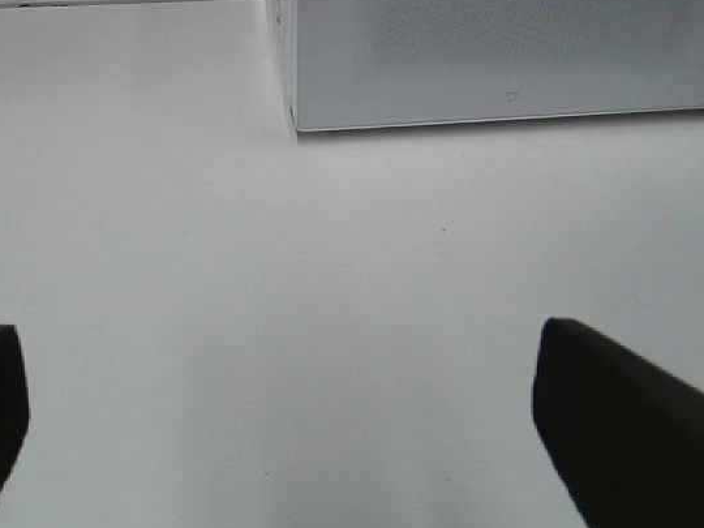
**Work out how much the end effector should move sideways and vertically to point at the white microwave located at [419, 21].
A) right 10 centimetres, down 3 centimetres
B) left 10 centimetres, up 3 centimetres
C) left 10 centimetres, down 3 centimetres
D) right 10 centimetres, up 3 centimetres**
D) right 10 centimetres, up 3 centimetres

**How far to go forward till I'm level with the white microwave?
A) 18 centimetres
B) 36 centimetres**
B) 36 centimetres

